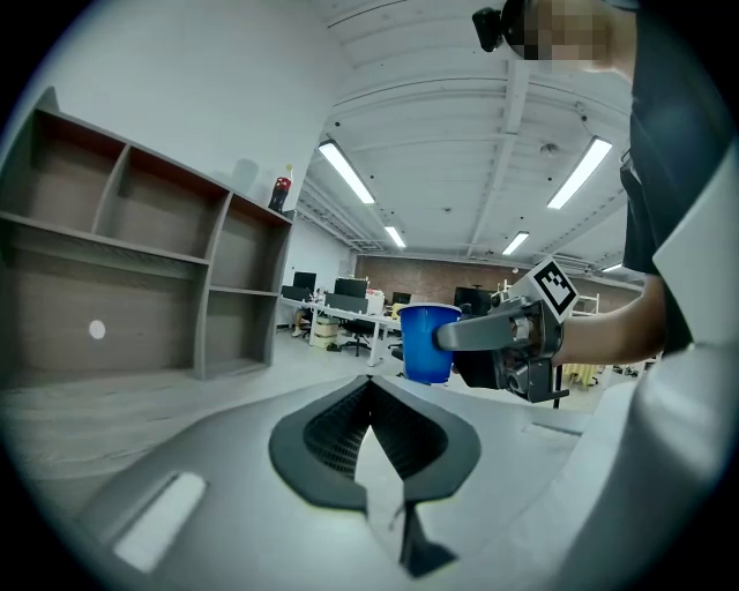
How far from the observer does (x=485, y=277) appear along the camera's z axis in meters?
4.136

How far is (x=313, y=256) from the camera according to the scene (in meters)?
4.196

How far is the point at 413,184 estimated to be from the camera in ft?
7.993

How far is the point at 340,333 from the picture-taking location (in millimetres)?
3775

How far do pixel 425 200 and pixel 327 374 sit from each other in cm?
314.3

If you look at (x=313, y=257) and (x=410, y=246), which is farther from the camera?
(x=410, y=246)

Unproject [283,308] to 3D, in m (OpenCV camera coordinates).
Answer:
(-1.822, 0.373, 3.511)

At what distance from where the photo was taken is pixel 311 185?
8.446 feet

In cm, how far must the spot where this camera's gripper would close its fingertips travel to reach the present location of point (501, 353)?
16.4

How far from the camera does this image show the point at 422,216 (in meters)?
3.350

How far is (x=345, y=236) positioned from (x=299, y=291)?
7.276ft

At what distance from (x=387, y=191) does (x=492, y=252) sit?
2.941 metres

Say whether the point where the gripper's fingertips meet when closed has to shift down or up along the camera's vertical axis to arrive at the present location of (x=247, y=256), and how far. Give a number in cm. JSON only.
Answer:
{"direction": "up", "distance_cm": 18.6}

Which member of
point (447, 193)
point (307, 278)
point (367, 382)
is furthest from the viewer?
point (307, 278)

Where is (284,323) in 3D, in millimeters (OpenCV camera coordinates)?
(-1829, 708, 3558)

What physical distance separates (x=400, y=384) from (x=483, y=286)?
503.4 cm

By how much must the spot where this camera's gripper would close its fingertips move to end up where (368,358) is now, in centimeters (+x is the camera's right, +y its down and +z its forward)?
(-0.3, 108.4, 273.1)

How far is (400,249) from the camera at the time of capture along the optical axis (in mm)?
4872

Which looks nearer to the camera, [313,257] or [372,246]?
[313,257]

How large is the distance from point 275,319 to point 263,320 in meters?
0.066

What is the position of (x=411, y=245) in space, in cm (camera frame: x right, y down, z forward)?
(115.9, -124.7, 454.6)

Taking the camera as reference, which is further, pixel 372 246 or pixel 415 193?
pixel 372 246

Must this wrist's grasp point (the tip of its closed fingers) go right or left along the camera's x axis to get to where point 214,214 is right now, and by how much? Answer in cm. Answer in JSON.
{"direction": "left", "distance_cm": 47.9}

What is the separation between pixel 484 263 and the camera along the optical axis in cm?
416.0

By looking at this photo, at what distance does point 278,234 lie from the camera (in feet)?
2.063

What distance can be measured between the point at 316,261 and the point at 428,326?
4.443 m

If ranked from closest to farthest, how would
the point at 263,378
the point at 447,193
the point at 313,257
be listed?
the point at 263,378 < the point at 447,193 < the point at 313,257
